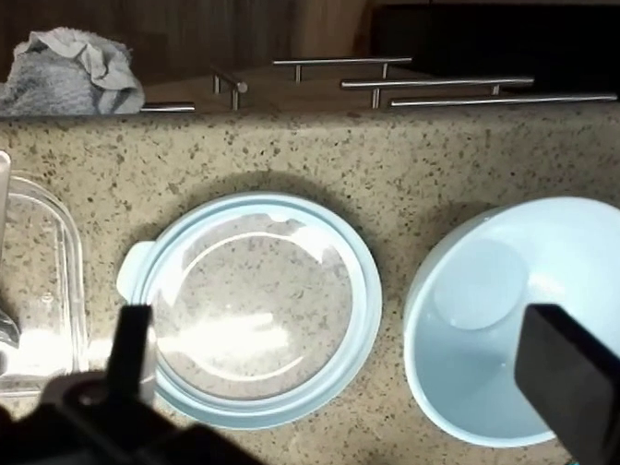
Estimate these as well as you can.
How far does the flat round lid at (373, 297) lie from the point of view of this shot? Answer in cm.
Answer:
Approx. 51.3 cm
How far does the spot at pixel (362, 391) lie from the point of view of this shot? Answer in cm.
Answer:
Approx. 55.4 cm
How far does the light-blue bowl at (590, 246) lie from the point of view of this shot? Answer in cm.
Answer:
Approx. 50.0 cm
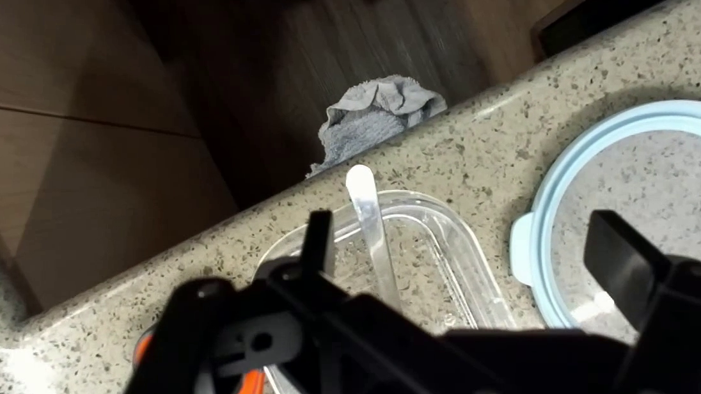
How far does the round light blue lid at (654, 203) lie from the point of view of this shot? Answer in cm.
Answer:
Approx. 30.0 cm
How far does the spot at pixel (565, 185) lie from the point of view of this shot? Answer in cm.
Answer:
Approx. 29.4 cm
How far does the spot at pixel (218, 215) lie from the point of view of this shot? Answer in cm.
Answer:
Approx. 89.4 cm
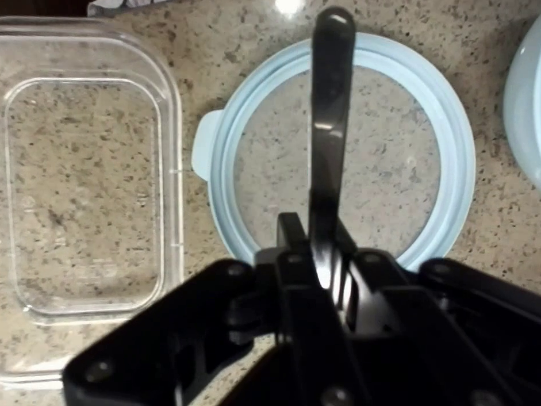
How far does the flat round lid at (457, 150) lie from the point of view of this shot? Answer in cm.
Answer:
Approx. 31.2 cm
How far does the spot at pixel (297, 186) lie from the point of view of this shot? Answer in cm.
Answer:
Approx. 30.1 cm
How far does the spoon at (330, 111) lie from the point of view of this shot? Answer in cm.
Answer:
Approx. 13.0 cm
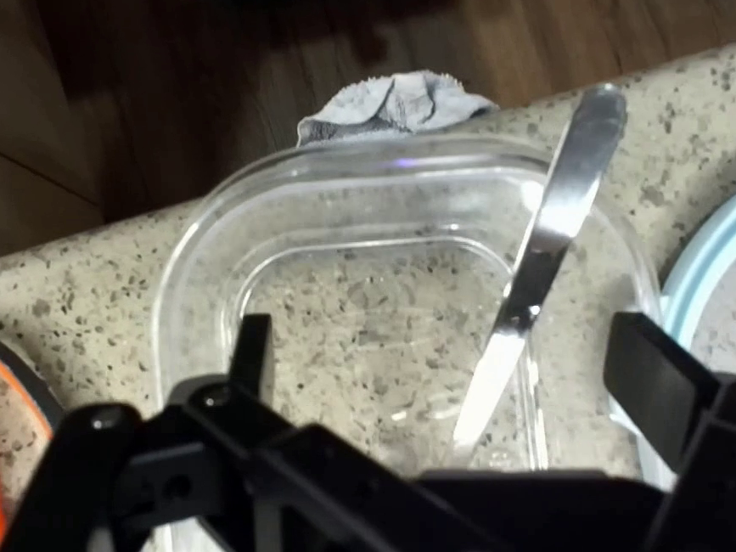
How far does the spot at pixel (411, 26) lie from the point of view of this shot? Answer in cm.
Answer:
Approx. 110.6 cm
How far does the speckled counter at (96, 297) lie from the point of view of this shot? Answer in cm.
Answer:
Approx. 20.0 cm
How far does the spot at pixel (684, 16) lie from the point of view of this shot? Answer in cm.
Answer:
Approx. 117.9 cm
